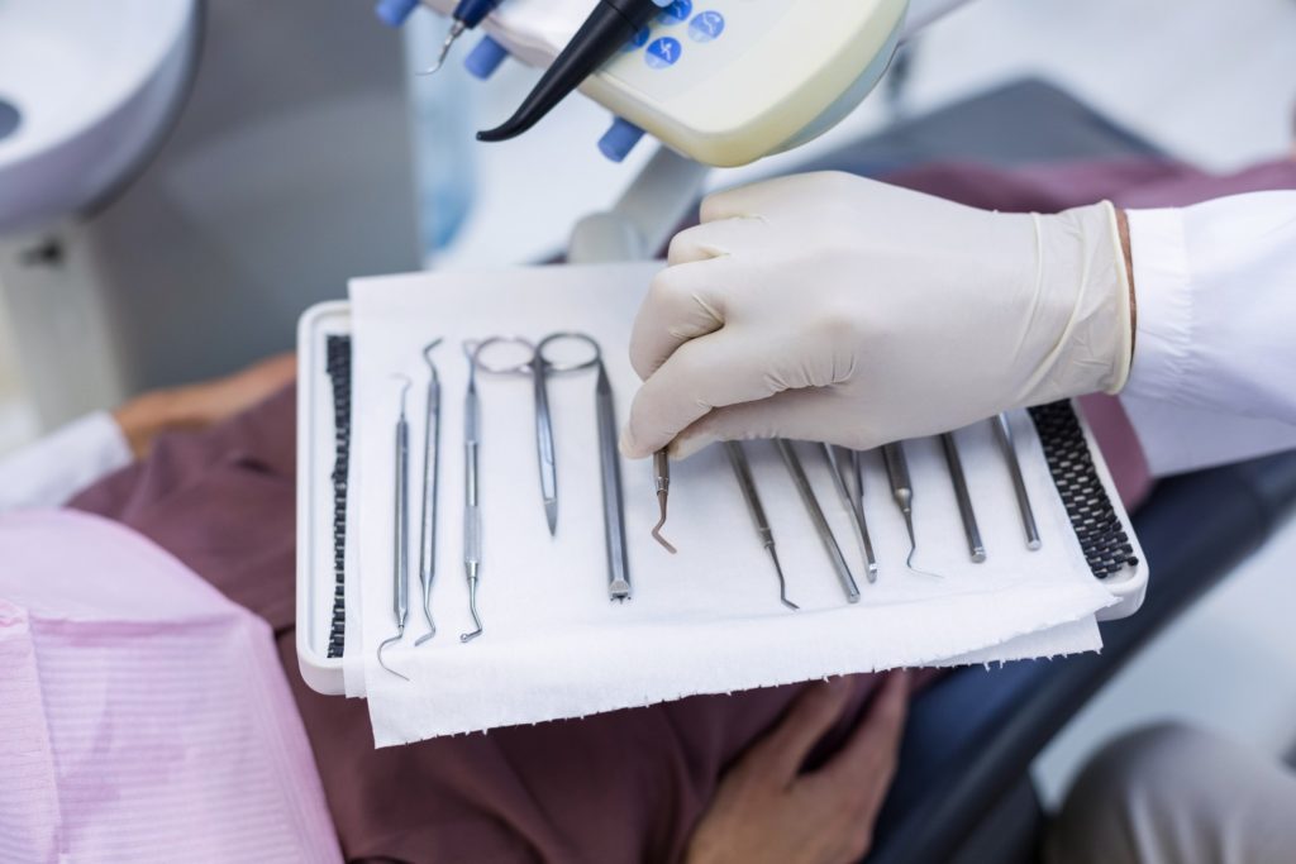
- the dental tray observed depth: 35.2 inches
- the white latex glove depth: 34.6 inches
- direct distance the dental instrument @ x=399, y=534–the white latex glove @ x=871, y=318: 9.4 inches
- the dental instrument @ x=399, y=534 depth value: 35.4 inches
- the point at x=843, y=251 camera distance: 34.9 inches
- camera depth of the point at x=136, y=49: 43.9 inches
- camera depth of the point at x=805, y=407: 36.1 inches
